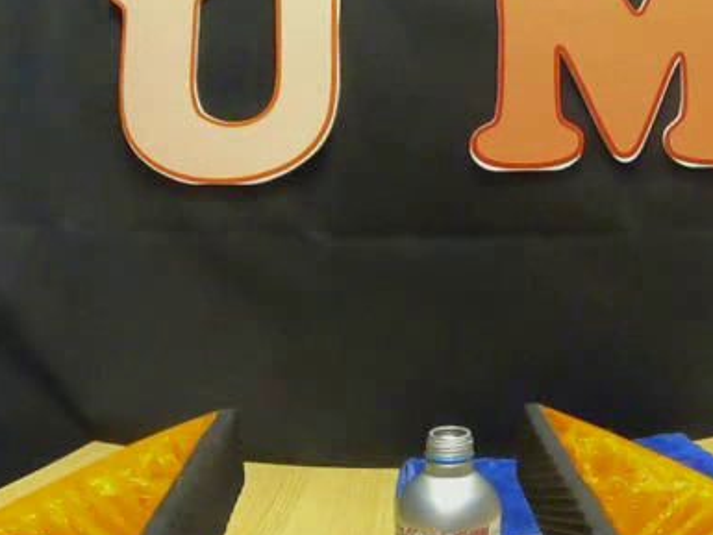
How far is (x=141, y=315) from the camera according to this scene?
2.072ft

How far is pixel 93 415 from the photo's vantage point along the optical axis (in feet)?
2.167

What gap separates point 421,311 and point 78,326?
391 millimetres

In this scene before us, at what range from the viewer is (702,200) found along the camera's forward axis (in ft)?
1.797

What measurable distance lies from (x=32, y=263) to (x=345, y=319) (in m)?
0.374

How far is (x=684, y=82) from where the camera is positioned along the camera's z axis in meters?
0.523

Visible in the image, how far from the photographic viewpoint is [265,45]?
57.8 centimetres

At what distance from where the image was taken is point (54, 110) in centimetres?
61.0

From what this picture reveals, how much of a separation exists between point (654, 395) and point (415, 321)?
293mm

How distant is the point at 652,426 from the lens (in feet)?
1.987

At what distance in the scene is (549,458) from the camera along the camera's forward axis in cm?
12.9

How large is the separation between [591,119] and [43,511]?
577 millimetres

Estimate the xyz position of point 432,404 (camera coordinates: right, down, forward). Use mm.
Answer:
(79, 169, 617)

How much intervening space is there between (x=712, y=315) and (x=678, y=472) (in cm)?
56.5

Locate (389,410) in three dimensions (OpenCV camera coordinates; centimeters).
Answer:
(3.5, 17.6, 62.4)

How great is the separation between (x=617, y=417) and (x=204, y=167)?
1.798ft

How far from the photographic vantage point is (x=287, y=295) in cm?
61.0

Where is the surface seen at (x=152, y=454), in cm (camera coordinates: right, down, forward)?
(-4.8, 5.2, 13.0)
